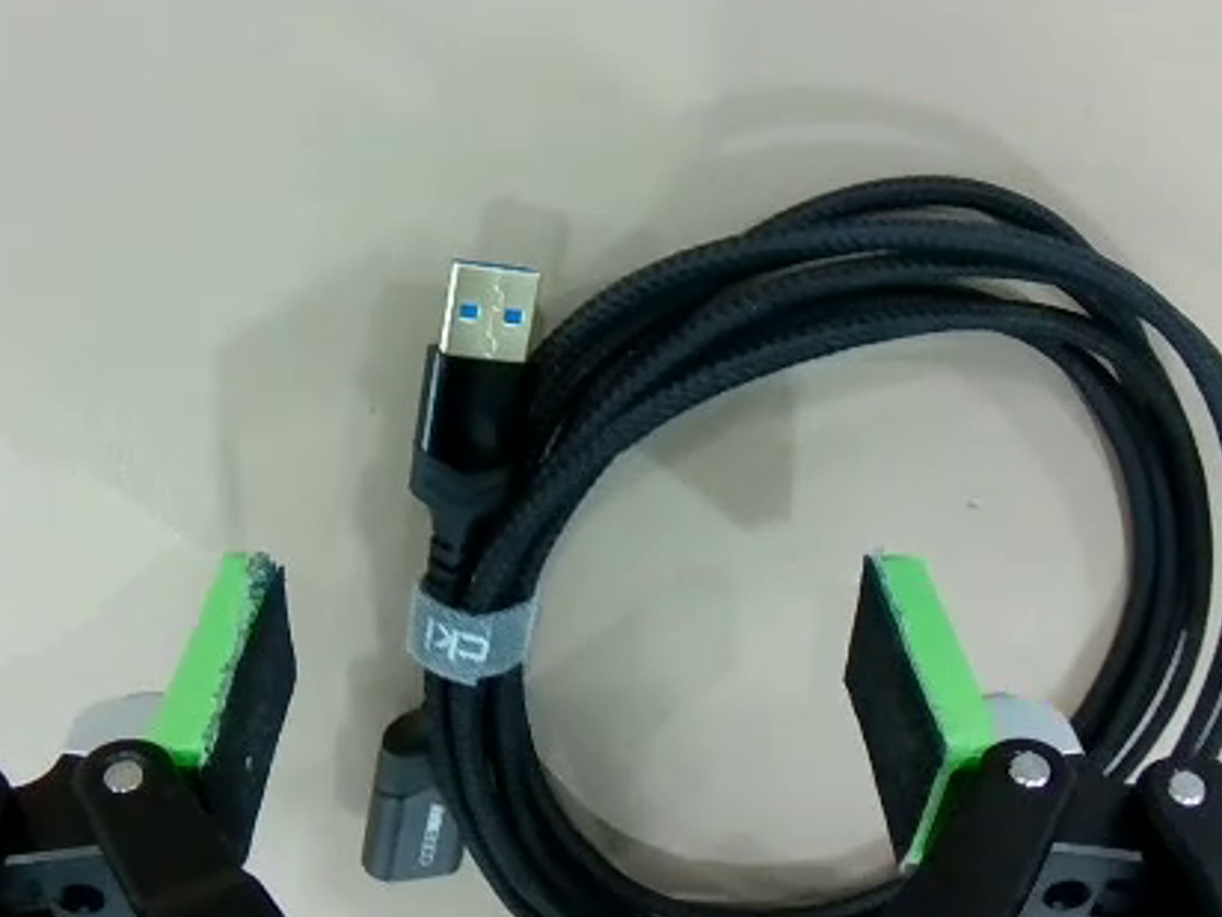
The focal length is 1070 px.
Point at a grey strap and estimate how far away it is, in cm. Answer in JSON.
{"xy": [461, 645], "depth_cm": 14.3}
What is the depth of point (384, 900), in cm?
18.1
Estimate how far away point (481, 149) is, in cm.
14.7
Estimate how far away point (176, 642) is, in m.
0.164
